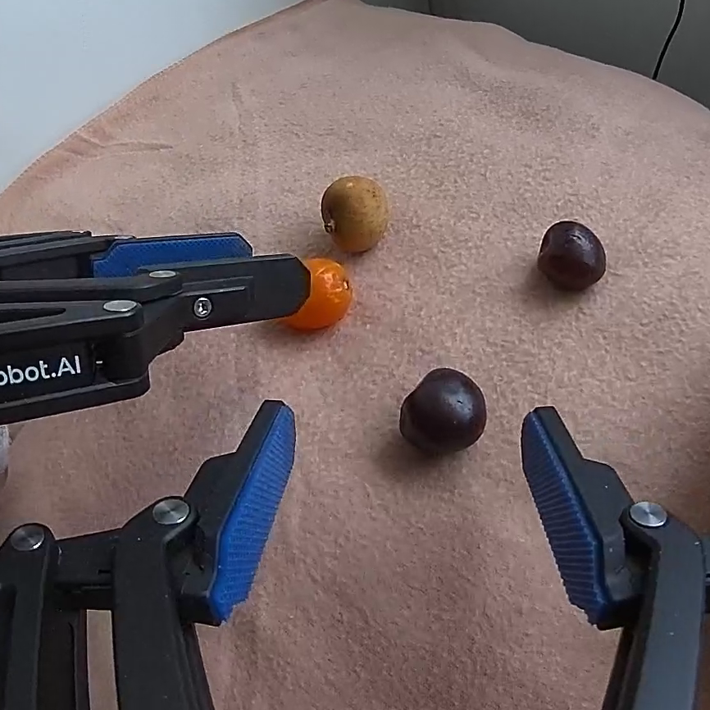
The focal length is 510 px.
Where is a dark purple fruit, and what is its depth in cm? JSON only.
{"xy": [443, 414], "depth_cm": 13.5}
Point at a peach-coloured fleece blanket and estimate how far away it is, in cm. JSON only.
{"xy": [407, 673], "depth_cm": 10.3}
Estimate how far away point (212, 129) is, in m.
0.272
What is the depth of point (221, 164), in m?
0.249
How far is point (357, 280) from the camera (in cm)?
19.0
